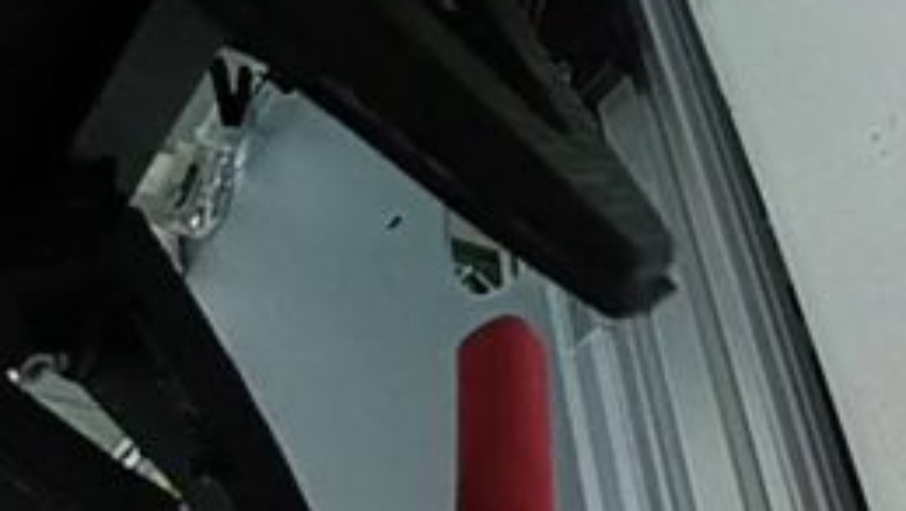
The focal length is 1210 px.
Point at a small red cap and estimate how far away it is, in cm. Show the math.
Pixel: (501, 365)
Endpoints: (459, 425), (550, 425)
Size in pixels = 550 - 459 = 91 px
Actual size ≈ 1.1 cm
Depth = focal length * actual size / size in pixels = 1210 * 1.1 / 91 = 14.6 cm
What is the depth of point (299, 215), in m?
0.734
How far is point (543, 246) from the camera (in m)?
0.099
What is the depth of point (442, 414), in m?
0.524
